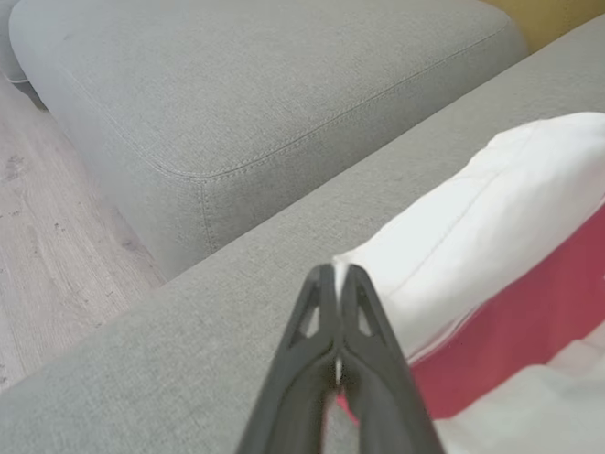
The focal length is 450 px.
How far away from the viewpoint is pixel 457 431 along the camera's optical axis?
161mm

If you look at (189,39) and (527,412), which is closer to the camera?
(527,412)

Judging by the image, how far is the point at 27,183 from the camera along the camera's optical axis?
1.153 meters

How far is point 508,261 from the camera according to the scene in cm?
12.6

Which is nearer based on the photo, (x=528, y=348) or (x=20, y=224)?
(x=528, y=348)

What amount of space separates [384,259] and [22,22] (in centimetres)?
117.0

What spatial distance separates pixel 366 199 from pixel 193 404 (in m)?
0.170

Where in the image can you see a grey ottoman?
[264, 50]

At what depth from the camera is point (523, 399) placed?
0.168m

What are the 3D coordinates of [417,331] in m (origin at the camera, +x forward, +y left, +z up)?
(0.115, -0.031, -0.028)

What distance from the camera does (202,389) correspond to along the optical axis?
0.727ft

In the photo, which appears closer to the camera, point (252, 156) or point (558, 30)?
point (252, 156)

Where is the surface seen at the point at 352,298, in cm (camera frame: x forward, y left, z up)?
(9.0, -1.0, -1.5)

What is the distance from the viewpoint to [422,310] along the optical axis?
11.5 centimetres

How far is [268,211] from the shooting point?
17.78 inches

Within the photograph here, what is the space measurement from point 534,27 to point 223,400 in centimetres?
69.3

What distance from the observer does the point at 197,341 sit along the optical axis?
0.247m

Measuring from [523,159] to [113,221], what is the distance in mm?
957
